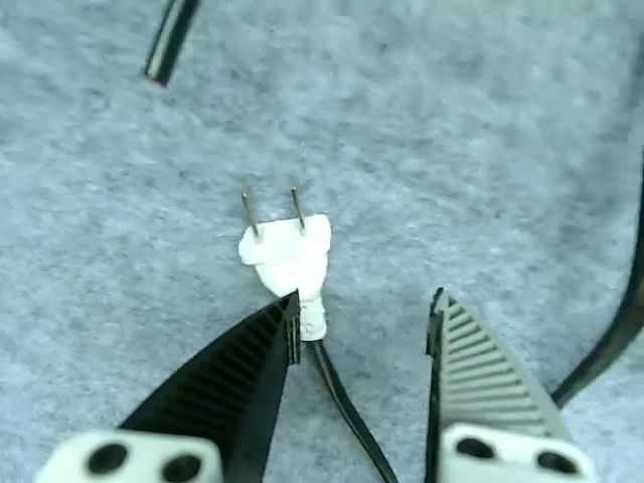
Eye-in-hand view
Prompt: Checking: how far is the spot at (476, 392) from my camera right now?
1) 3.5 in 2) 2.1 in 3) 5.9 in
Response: 1

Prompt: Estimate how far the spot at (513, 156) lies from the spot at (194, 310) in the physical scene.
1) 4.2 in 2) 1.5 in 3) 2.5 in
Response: 1

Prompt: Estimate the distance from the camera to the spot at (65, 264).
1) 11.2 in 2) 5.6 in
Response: 2

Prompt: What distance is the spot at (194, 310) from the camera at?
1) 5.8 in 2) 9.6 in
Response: 1

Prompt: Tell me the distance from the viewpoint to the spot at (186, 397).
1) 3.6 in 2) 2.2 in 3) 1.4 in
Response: 1

